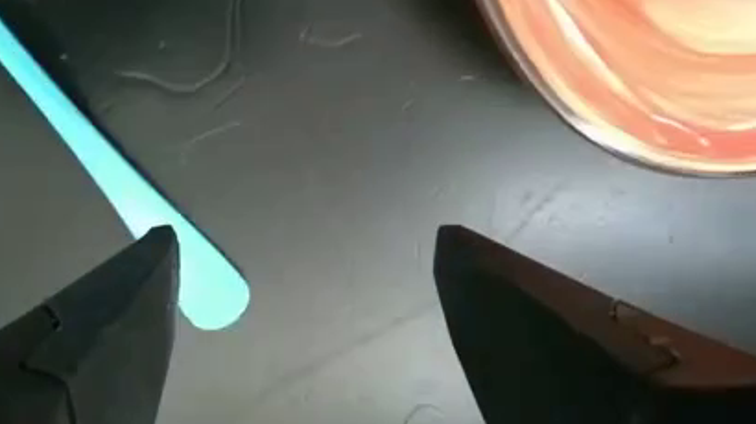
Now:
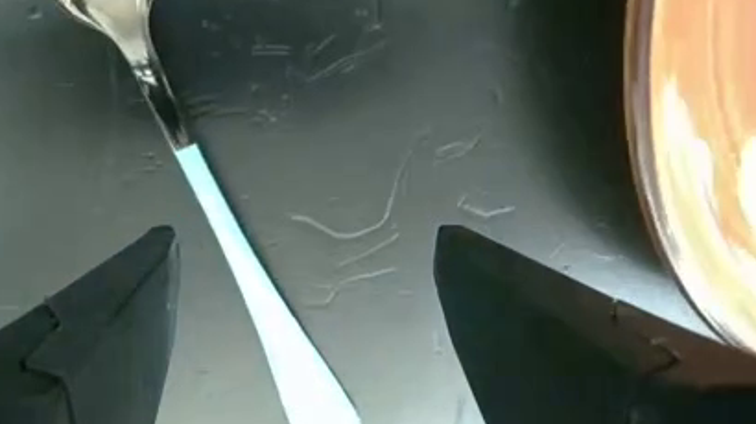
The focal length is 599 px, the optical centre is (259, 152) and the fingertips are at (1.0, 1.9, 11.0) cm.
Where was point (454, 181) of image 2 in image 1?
[291, 15]
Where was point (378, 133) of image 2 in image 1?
out of view
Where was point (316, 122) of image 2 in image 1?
out of view
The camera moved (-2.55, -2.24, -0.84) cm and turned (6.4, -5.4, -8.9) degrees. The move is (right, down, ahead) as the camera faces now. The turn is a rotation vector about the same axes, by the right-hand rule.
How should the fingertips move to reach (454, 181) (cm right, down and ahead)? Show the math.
Same point in image 1: (291, 15)
Lens distortion: small
With the camera's turn undone = (291, 15) rotated by (-6.4, 5.4, 8.9) degrees = (362, 93)
Parallax in x = 362 − 454 = -92 px
Pixels from centre = 362 − 259 = 103 px
Depth = (focal length × move right − pixels from centre × move ahead) / parallax = (599 × (-2.55) − 103 × (-0.84)) / (-92) = (-1527.45 − (-86.52)) / (-92) = -1440.93 / (-92) = 15.7 cm
Right of the camera = (x − centre x) × depth / focal length = (454 − 259) × 15.7 / 599 = 5.1 cm
Down from the camera = (y − centre y) × depth / focal length = (181 − 152) × 15.7 / 599 = 0.8 cm
Offset = (right, down, depth) − fingertips = (5.1, 0.8, 15.7) − (1.0, 1.9, 11.0) = (4.1, -1.1, 4.7) cm
If I closed now, would that point be between the fingertips? no
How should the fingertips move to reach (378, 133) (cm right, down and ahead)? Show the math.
Same point in image 1: out of view, so can't triangulate
Depth ≈ 14.8 cm
Right of the camera = (x − centre x) × depth / focal length = (378 − 259) × 14.8 / 599 = 2.9 cm
Down from the camera = (y − centre y) × depth / focal length = (133 − 152) × 14.8 / 599 = -0.5 cm
Offset = (right, down, depth) − fingertips = (2.9, -0.5, 14.8) − (1.0, 1.9, 11.0) = (1.9, -2.4, 3.8) cm
If I closed now, would that point be between the fingertips? no
